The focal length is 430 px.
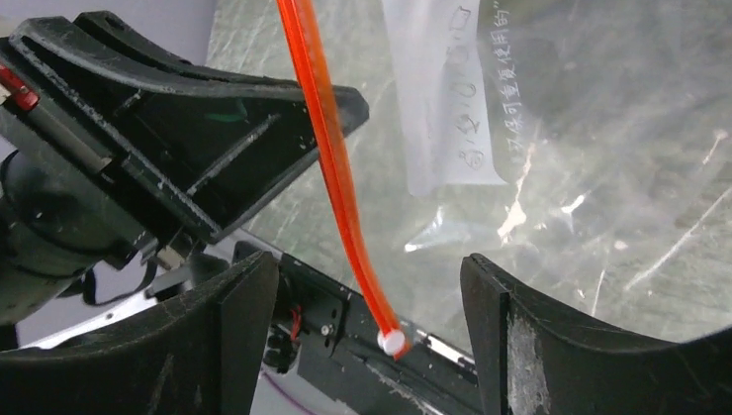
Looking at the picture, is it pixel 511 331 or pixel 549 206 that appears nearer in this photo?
pixel 511 331

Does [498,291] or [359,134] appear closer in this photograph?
[498,291]

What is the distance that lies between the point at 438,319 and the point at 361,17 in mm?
321

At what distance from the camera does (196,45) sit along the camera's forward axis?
2.096ft

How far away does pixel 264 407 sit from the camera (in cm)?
54.2

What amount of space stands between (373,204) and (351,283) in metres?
0.090

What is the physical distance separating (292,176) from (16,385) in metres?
0.143

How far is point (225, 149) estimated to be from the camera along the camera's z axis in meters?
0.180

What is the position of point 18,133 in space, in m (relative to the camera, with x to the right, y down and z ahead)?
(-0.122, -0.026, 0.154)

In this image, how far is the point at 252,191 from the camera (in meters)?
0.187

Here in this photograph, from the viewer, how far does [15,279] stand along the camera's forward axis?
0.641 feet

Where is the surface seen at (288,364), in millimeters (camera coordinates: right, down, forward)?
(-92, 187, 512)

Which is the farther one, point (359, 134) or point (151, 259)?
point (359, 134)

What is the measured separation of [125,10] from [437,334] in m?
0.555

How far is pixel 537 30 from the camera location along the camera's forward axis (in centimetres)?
34.3

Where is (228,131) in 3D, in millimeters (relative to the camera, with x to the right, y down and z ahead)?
(-56, -31, 177)

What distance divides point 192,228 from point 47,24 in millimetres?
86

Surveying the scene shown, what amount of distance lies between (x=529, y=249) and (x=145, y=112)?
289 millimetres

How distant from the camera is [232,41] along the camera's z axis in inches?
23.67

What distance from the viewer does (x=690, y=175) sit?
0.278 metres

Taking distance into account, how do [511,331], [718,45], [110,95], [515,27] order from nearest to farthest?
[511,331] → [110,95] → [718,45] → [515,27]

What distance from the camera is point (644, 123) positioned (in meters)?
0.295

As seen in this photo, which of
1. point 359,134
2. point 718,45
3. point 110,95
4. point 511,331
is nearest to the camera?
point 511,331
